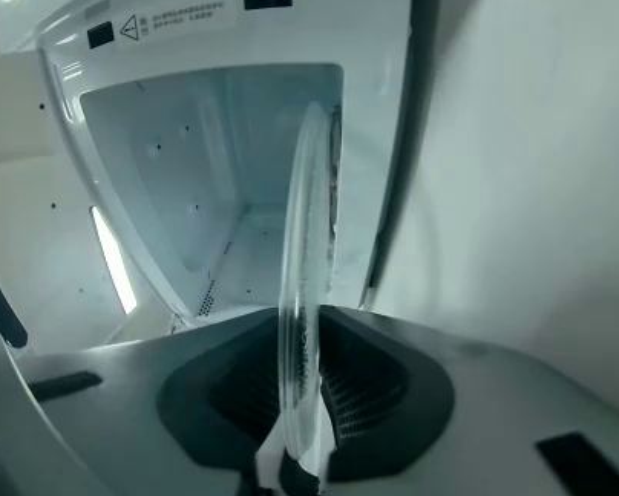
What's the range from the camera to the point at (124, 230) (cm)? ~18.1 centimeters
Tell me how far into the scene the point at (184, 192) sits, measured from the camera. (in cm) ~28.1 centimeters
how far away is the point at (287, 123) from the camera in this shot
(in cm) ~34.5 centimeters
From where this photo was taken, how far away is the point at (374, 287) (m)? ~0.241 meters
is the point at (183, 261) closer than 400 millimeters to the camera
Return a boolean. True
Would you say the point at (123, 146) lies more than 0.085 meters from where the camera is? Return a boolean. True
